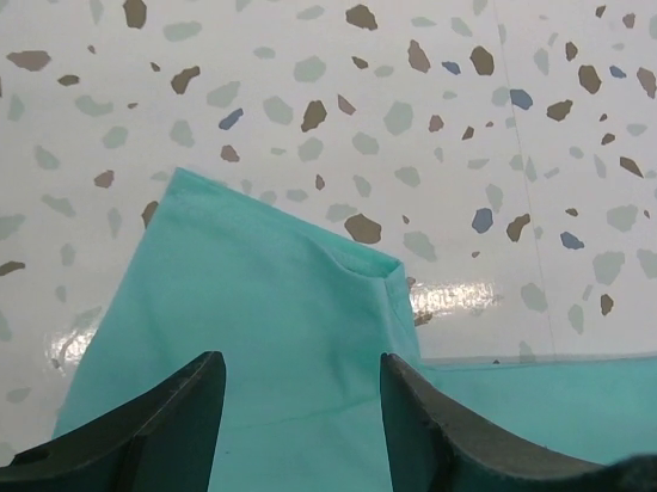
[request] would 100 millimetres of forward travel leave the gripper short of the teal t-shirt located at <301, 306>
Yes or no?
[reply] no
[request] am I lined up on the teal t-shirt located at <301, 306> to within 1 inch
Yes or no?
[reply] no
